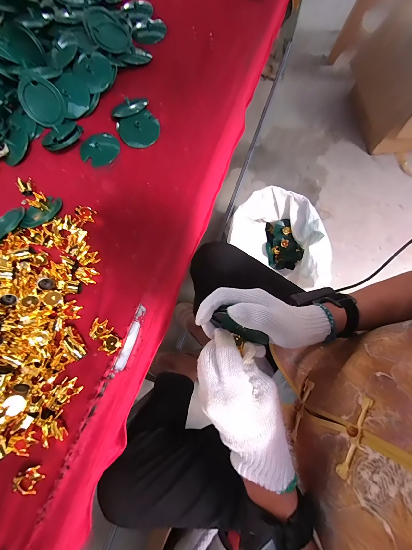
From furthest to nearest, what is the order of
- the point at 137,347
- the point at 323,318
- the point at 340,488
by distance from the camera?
the point at 137,347 > the point at 323,318 > the point at 340,488

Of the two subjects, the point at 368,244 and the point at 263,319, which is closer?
the point at 263,319

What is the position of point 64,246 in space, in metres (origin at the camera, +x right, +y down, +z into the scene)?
(-0.234, -0.047, 0.374)

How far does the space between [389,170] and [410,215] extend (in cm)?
29.1

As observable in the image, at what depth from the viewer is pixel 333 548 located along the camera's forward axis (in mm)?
207

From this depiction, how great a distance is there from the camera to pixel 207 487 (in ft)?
1.358

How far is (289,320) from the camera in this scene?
0.263 metres

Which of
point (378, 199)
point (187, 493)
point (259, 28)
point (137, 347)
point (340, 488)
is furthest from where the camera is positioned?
point (378, 199)

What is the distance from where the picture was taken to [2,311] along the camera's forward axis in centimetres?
33.8

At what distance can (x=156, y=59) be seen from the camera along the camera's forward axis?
19.90 inches

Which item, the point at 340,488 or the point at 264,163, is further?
the point at 264,163

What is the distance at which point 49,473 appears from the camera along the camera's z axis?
311mm

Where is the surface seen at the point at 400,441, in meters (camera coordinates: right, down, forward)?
(0.168, 0.144, 0.196)

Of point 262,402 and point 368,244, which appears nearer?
point 262,402

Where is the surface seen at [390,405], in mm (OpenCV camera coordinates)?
(181, 127, 223)

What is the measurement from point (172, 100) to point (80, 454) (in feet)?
2.068

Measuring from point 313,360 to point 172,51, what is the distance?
2.332ft

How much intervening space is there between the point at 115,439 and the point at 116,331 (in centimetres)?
17.9

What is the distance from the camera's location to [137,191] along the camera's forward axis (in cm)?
41.7

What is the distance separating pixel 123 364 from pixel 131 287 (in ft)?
0.391

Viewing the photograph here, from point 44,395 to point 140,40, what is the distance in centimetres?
73.5

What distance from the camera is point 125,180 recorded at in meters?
0.423

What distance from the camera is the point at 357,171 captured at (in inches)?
49.62
